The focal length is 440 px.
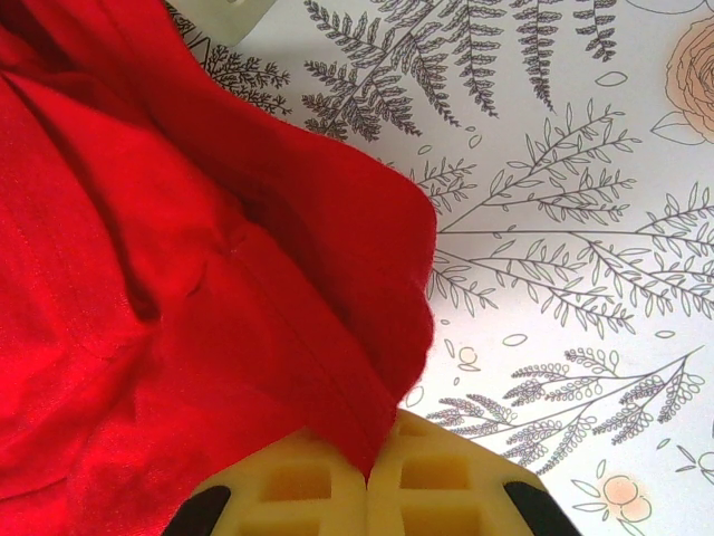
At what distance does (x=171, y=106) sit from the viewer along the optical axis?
151 millimetres

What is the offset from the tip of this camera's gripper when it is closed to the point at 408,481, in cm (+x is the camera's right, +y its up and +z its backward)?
(0.7, 0.1, 2.3)

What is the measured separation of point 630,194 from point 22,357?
0.22 metres

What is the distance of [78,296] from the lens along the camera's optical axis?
0.510 feet

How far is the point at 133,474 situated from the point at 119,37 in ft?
0.50

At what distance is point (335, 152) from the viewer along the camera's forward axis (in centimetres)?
14.0

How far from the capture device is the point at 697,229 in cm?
13.7

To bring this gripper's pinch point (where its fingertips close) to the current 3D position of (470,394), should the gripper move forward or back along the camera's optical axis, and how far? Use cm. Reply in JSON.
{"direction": "forward", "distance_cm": 5.7}

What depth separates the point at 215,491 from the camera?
0.06 metres

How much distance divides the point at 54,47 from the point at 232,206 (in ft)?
0.30

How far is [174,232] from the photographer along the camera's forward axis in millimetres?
145

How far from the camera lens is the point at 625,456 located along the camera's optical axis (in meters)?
0.14

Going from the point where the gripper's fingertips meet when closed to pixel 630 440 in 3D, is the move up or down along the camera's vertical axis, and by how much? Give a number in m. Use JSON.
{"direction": "down", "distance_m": 0.022}

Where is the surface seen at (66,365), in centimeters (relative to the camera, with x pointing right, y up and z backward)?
(-10.9, -3.6, -16.0)

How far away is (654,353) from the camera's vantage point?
141 millimetres

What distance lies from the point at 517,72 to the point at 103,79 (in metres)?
0.14

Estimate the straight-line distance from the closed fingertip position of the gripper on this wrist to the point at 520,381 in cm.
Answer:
7.6

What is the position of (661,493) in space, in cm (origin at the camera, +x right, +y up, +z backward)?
(10.0, -7.5, -14.3)

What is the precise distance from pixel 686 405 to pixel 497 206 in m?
0.09

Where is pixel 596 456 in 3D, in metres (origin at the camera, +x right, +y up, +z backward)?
(0.080, -0.063, -0.145)

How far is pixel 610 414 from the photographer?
0.14 metres

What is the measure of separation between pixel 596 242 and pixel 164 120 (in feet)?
0.50
